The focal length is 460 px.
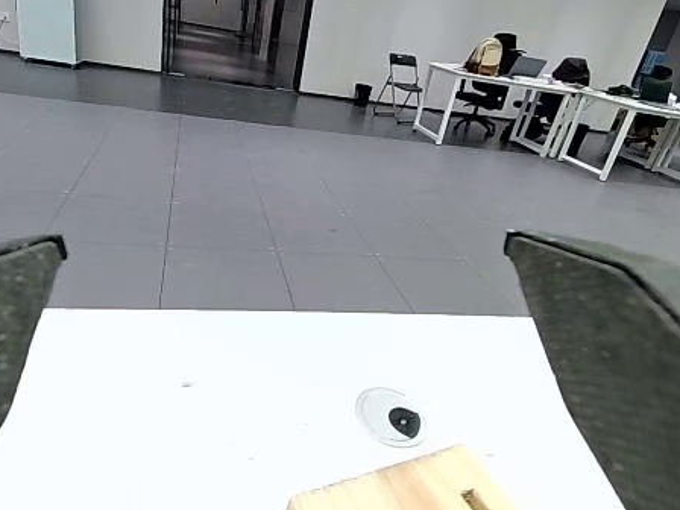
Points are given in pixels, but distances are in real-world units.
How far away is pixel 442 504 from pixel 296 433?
0.370 feet

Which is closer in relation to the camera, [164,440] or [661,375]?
[661,375]

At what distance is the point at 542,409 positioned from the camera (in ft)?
1.482

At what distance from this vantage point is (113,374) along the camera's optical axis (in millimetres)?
368

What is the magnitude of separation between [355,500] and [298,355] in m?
0.152

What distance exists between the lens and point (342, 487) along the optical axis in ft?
1.039

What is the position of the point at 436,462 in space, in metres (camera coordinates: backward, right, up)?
(-0.345, 0.069, -0.149)

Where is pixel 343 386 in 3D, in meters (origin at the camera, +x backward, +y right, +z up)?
(-0.417, 0.002, -0.117)

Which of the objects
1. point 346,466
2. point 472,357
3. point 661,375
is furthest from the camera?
point 472,357

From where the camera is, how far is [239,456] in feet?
1.087

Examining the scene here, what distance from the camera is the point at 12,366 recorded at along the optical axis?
7.7 cm

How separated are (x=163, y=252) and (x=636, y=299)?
2.041 meters

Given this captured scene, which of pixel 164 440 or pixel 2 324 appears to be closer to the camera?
pixel 2 324

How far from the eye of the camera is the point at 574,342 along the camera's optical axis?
0.079m

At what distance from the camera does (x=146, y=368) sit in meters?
0.381

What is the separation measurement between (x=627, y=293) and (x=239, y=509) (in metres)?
0.298

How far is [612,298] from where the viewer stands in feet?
0.226

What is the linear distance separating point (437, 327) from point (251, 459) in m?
0.275

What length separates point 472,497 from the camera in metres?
0.329

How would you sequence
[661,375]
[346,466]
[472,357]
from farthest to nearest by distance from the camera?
1. [472,357]
2. [346,466]
3. [661,375]

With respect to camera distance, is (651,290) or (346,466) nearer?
(651,290)

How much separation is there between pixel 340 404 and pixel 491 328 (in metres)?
0.242

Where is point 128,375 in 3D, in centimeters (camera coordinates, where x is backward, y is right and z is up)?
(-37.0, -17.3, -9.8)
